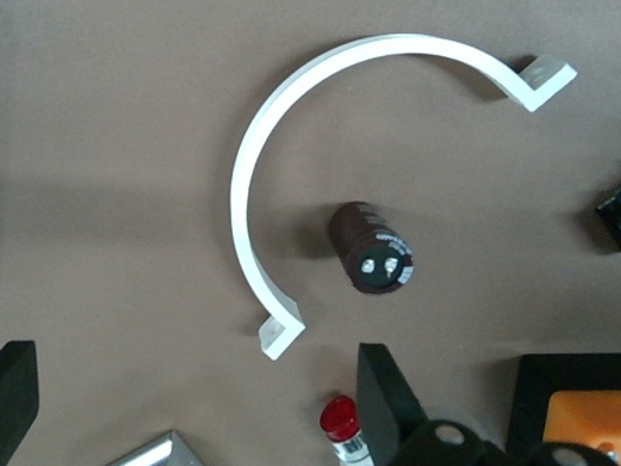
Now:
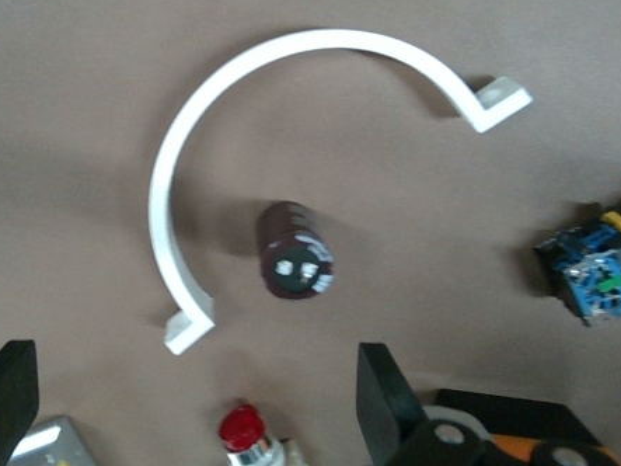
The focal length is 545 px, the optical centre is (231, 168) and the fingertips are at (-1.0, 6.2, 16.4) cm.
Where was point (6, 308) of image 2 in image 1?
[107, 336]
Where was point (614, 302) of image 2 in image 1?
out of view
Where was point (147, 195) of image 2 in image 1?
[228, 218]
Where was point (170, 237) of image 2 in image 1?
[253, 252]
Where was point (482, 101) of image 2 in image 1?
[529, 81]
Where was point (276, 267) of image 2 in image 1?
[361, 267]
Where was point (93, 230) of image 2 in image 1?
[178, 256]
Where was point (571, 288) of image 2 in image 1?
out of view
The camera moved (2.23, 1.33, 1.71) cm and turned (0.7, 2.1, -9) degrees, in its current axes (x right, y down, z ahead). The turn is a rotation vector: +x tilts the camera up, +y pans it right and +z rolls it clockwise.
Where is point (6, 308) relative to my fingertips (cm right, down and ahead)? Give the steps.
In image 1: (107, 336)
Lens distortion: small
Corrected for the turn = (107, 336) rotated by (-0.7, -2.1, 9) degrees = (60, 322)
Disparity in x = 60 - 6 = 54 px
Pixels from centre = 60 - 231 = -171 px
Depth = (focal length × move right - pixels from centre × move ahead) / disparity = (545 × 2.23 - (-171) × 1.71) / 54 = (1215.35 - (-292.41)) / 54 = 1507.76 / 54 = 27.9 cm
Right of the camera = (x - centre x) × depth / focal length = (6 - 231) × 27.9 / 545 = -11.5 cm
Down from the camera = (y - centre y) × depth / focal length = (308 - 168) × 27.9 / 545 = 7.2 cm
From the fingertips = (right, down, depth) - fingertips = (-11.5, 7.2, 27.9) - (-1.0, 6.2, 16.4) = (-10.5, 1.0, 11.5) cm
If I closed now, would that point be between the fingertips? no
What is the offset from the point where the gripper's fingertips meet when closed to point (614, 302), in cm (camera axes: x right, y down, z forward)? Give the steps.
In image 1: out of view, so can't triangulate
Estimated depth ≈ 25.1 cm
Right of the camera ≈ 17.9 cm
Down from the camera ≈ 6.2 cm
From the fingertips = (right, down, depth) - fingertips = (17.9, 6.2, 25.1) - (-1.0, 6.2, 16.4) = (18.9, 0.0, 8.7) cm
If I closed now, would that point be between the fingertips? no
